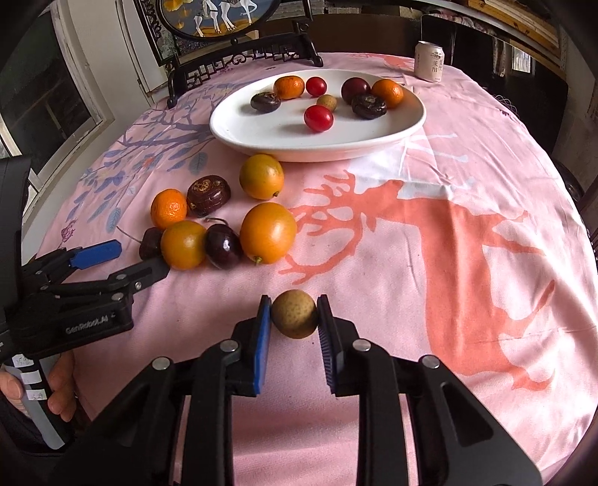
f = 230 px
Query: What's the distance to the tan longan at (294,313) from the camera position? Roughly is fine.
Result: It's roughly 11 centimeters from the lens.
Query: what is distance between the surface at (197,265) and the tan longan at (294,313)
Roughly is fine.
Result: Around 10 centimeters.
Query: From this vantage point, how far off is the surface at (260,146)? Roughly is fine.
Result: Its depth is about 17 centimeters.
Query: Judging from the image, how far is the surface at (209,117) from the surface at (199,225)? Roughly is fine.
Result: That's roughly 26 centimeters.
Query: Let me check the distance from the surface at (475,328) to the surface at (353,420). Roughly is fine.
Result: The distance is about 9 centimeters.
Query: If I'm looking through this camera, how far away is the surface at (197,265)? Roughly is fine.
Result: Somewhere near 16 centimeters.
